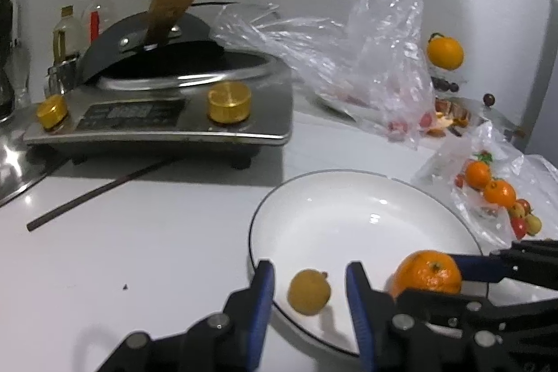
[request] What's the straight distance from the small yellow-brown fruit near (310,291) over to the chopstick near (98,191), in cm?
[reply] About 23.9 centimeters.
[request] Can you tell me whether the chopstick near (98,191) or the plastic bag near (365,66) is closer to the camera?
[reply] Looks like the chopstick.
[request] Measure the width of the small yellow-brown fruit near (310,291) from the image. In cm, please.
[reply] Around 2.4 centimeters across.
